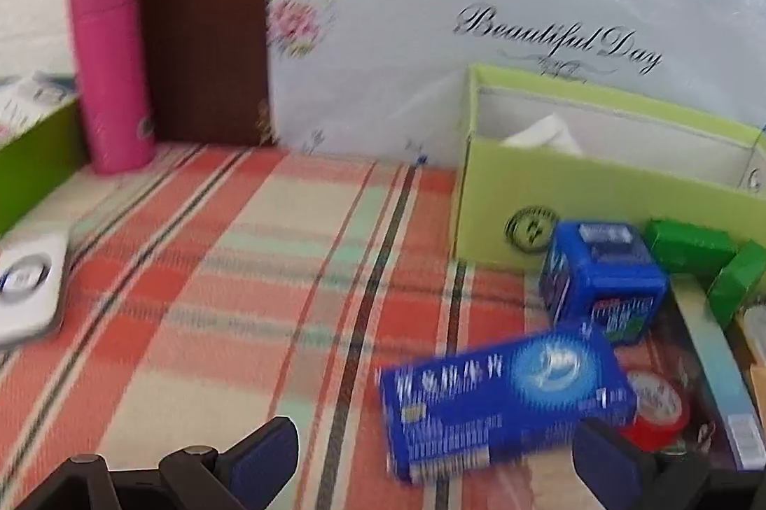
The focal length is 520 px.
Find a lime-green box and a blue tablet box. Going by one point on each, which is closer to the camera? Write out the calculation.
Lime-green box: pixel (754, 201), depth ≈ 28.0 cm
Blue tablet box: pixel (485, 406), depth ≈ 22.4 cm
Compare the depths: 22.4 < 28.0
Closer: blue tablet box
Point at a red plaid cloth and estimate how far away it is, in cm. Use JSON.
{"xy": [237, 289], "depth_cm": 29.7}
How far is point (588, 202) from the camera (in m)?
0.296
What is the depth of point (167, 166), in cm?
41.3
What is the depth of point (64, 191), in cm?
36.6
